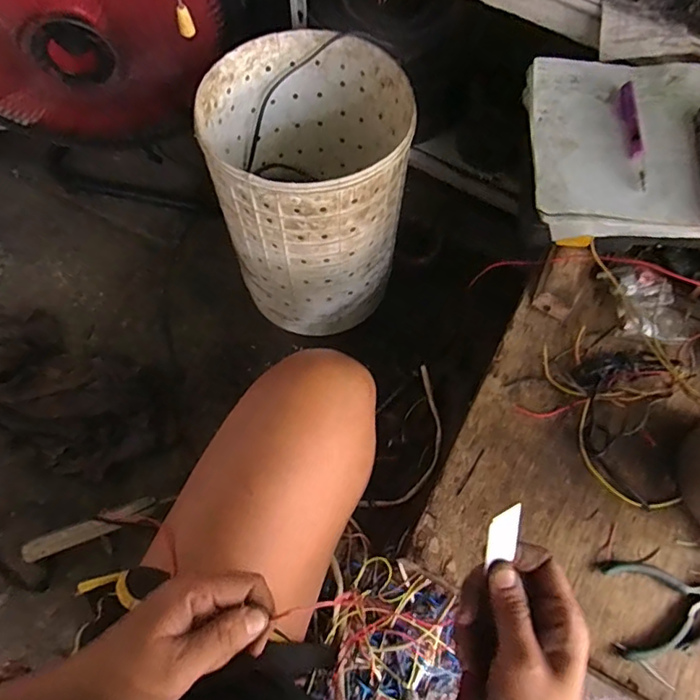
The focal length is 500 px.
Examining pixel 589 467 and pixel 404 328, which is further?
pixel 404 328

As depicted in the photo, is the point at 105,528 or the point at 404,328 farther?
the point at 404,328

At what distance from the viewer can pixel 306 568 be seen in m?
0.46

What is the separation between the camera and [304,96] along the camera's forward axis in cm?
70.7

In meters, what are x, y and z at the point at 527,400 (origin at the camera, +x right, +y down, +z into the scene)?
(0.183, 0.052, 0.514)

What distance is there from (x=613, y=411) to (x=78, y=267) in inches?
34.83

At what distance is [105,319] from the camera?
0.88 metres

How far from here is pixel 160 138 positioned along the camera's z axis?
2.874ft

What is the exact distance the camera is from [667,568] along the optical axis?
45.6 cm

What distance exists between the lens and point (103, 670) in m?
0.26

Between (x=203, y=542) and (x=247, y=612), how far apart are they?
16.8cm

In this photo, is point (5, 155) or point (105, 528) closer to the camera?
point (105, 528)

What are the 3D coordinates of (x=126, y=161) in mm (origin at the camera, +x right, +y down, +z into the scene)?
(-472, -399, 1056)

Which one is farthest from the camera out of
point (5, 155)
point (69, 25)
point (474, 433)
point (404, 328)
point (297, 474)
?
point (5, 155)

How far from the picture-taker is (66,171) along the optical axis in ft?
3.33

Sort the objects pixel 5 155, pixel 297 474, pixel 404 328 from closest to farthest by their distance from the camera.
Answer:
pixel 297 474, pixel 404 328, pixel 5 155

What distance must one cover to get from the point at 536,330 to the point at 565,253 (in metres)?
0.09

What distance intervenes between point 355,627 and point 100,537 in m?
0.39

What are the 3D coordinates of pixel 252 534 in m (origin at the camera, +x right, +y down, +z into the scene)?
(-0.086, 0.162, 0.437)

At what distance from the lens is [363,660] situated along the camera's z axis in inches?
26.61

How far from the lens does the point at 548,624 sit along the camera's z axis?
0.29 m

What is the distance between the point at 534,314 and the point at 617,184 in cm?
15.1

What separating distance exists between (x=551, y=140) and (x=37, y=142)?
984 millimetres
